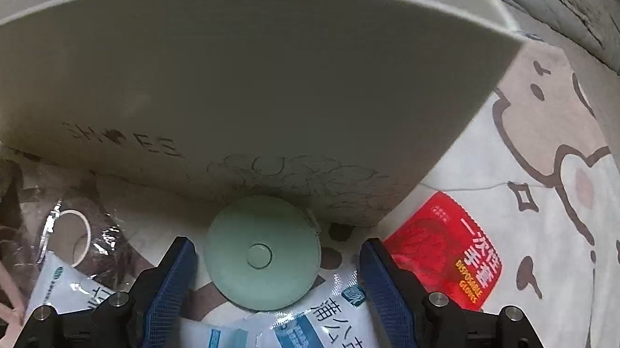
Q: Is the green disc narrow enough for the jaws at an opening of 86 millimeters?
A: yes
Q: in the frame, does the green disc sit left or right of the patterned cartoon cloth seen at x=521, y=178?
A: left
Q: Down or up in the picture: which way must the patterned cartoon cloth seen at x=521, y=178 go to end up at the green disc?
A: down
